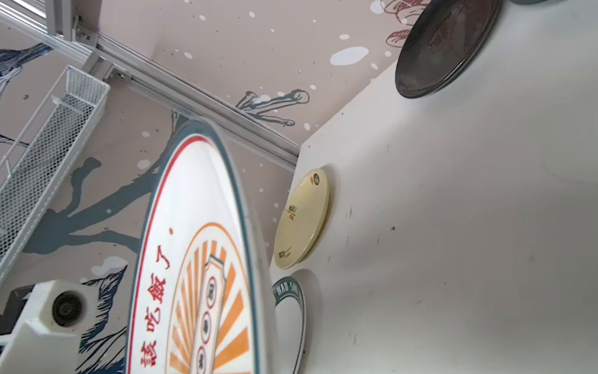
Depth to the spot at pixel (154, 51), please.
Estimated at 67.0 cm.
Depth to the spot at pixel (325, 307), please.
Estimated at 41.5 cm.
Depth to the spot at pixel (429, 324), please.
Estimated at 26.8 cm.
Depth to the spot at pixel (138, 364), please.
Estimated at 21.6 cm.
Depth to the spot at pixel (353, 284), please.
Estimated at 38.3 cm.
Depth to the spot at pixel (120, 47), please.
Estimated at 67.6 cm.
